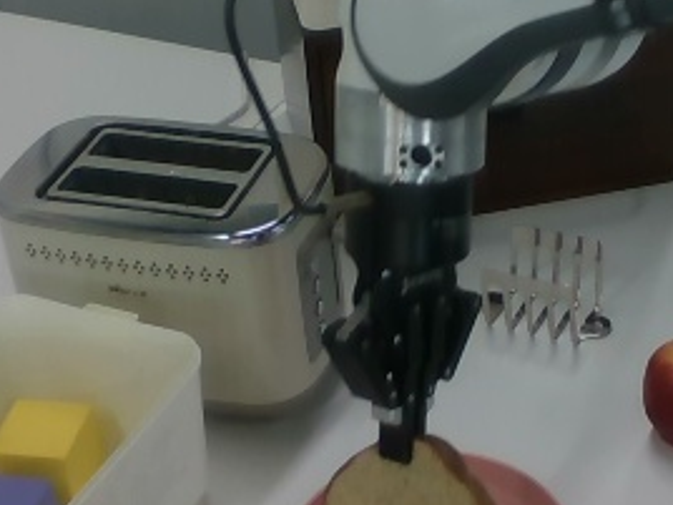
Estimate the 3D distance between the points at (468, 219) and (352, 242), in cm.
6.8
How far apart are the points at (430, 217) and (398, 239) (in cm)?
2.2
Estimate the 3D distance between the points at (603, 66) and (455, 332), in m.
0.21
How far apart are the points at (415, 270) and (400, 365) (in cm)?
6.5
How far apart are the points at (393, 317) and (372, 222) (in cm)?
5.8
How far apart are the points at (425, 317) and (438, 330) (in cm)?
1.1
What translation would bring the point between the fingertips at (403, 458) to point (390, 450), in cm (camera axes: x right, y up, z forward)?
-0.8, 0.7, -1.7
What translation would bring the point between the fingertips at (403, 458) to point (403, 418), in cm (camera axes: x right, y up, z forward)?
-0.1, 2.7, -1.8
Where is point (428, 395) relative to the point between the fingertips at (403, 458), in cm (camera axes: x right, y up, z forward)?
1.5, 3.9, -1.0
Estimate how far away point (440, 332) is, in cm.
91.1
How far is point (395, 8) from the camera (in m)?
0.71
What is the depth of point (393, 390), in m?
0.89
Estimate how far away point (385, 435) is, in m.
0.91
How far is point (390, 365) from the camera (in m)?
0.90
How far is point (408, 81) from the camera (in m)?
0.73
